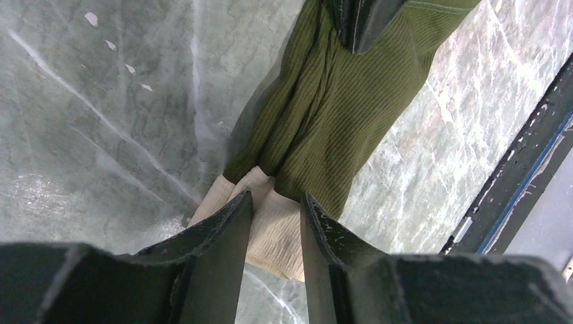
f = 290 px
**Question:** Suppose you drive the end effector forward by 1.8cm. Would you still come up short of the green cloth at pixel (340, 96)? Answer yes or no.
**Answer:** yes

**Question:** Need the left-right offset of the green cloth at pixel (340, 96) wrt the fingertips.
**Answer:** right: 3cm

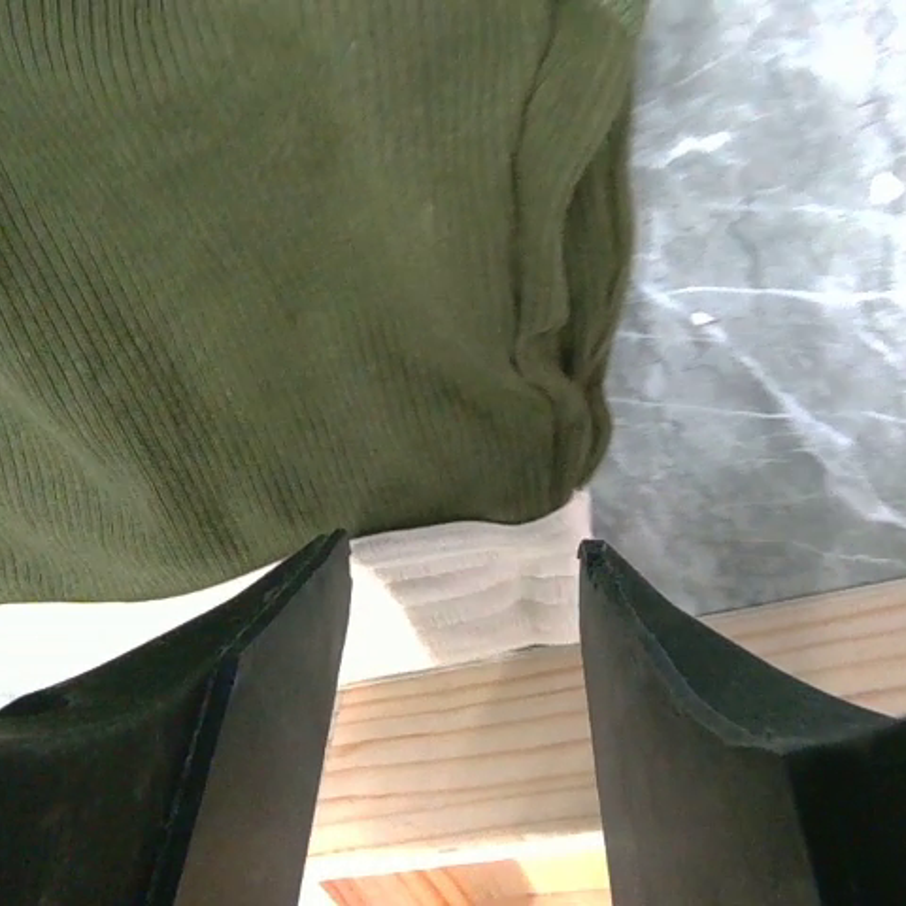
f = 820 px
**Question:** Suppose you drive the end effector forward by 2cm. Would you still come up short of the green fabric at pixel (184, 253)? Answer yes or no.
**Answer:** yes

**Question:** Need the left-right offset of the green fabric at pixel (184, 253) wrt the fingertips.
**Answer:** left: 5cm

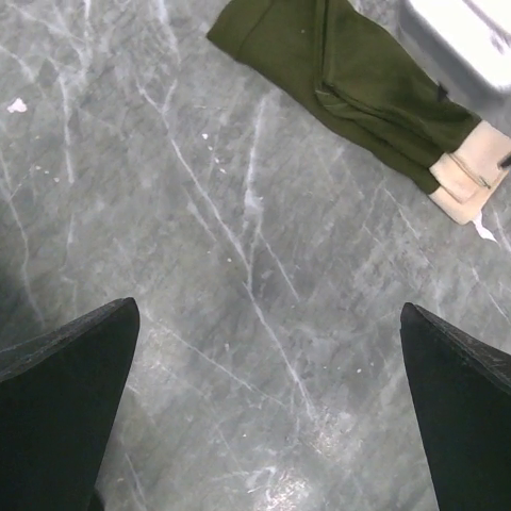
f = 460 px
**Question:** Suppose you drive the end effector forward by 10cm. Would you still come up short of the green cloth at pixel (308, 42)? Answer yes or no.
**Answer:** yes

**Question:** Need the left-right offset of the green cloth at pixel (308, 42) wrt the fingertips.
**Answer:** right: 2cm

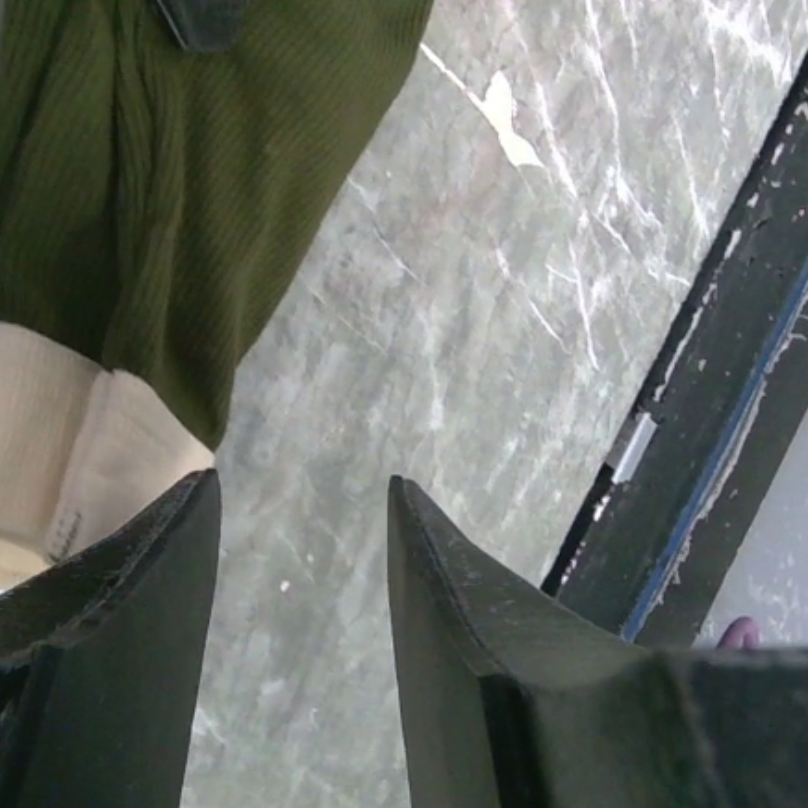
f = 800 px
**Question:** Suppose you drive the end effector forward by 3cm. Would you still come up short of the green cloth at pixel (154, 164)? Answer yes or no.
**Answer:** yes

**Question:** Need the left-right offset of the green cloth at pixel (154, 164) wrt the fingertips.
**Answer:** left: 3cm

